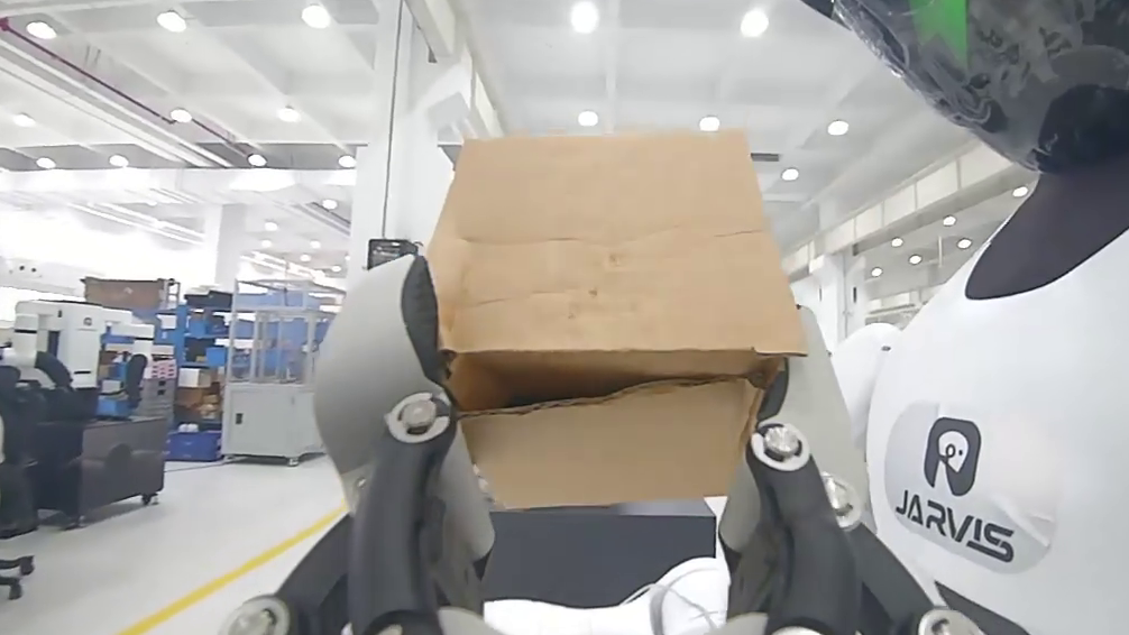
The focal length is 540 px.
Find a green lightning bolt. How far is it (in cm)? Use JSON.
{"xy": [941, 15], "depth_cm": 23.9}
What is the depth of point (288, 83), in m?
6.853
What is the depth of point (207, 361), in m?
6.358
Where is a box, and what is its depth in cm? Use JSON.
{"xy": [622, 319], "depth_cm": 10.9}
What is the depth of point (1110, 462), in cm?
16.4
